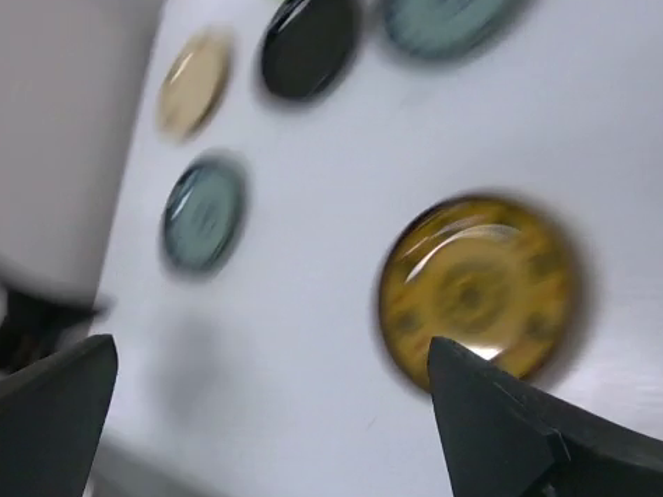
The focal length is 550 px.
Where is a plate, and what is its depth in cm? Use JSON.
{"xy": [479, 273], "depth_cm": 38.8}
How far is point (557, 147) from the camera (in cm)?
36.8
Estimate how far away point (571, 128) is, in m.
0.364
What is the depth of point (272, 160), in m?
0.596
